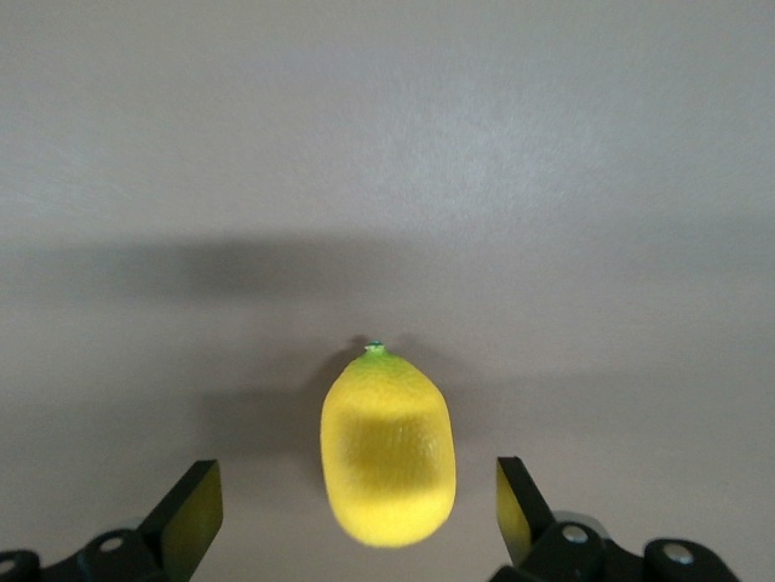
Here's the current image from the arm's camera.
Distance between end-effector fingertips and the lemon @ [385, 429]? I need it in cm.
Around 1.6 centimetres, I'd say.
